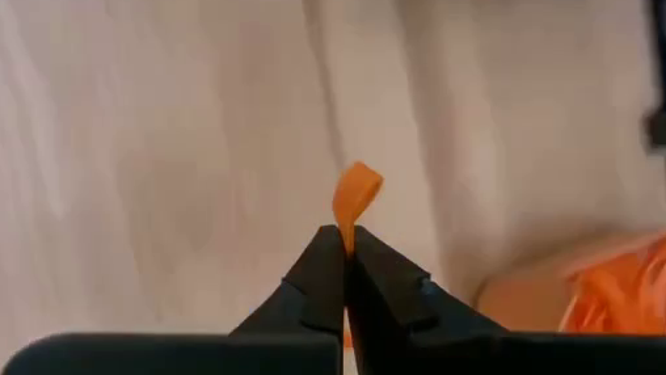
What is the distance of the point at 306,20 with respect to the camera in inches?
7.60

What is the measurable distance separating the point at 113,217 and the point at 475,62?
0.19 metres

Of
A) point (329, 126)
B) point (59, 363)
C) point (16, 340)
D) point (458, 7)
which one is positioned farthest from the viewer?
point (458, 7)

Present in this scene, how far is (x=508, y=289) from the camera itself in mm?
217

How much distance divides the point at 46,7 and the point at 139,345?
0.561ft

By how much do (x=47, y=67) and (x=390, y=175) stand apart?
15.3 centimetres

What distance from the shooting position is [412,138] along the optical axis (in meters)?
0.22

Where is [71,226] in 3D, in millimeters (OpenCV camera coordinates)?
(-101, 15, 157)

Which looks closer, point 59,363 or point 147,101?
point 59,363

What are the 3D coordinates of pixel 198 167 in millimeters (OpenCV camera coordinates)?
(-57, -9, 176)

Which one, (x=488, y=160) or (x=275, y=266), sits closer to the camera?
(x=275, y=266)

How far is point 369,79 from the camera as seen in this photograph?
206mm

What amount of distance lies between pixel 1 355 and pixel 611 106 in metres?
0.34

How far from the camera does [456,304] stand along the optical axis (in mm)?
68

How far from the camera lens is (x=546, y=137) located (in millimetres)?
251

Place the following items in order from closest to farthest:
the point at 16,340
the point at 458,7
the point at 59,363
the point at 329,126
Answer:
1. the point at 59,363
2. the point at 16,340
3. the point at 329,126
4. the point at 458,7

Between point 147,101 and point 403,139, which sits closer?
point 147,101

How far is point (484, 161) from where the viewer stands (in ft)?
0.77

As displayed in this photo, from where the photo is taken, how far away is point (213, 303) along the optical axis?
0.18 metres

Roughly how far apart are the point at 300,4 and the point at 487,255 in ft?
0.53

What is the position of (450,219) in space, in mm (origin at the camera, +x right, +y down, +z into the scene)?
(61, 17, 226)

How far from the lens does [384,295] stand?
0.237 feet

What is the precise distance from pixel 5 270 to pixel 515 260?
24.2 centimetres
